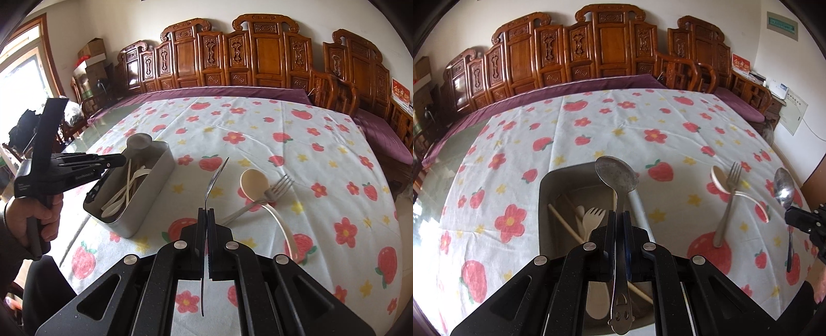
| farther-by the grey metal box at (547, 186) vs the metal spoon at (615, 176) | 6.0 centimeters |
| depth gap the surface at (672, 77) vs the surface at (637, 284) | 64.4 centimeters |
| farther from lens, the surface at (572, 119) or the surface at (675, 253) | the surface at (572, 119) |
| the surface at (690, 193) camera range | 25.1 centimeters |
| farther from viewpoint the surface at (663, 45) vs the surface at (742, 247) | the surface at (663, 45) |
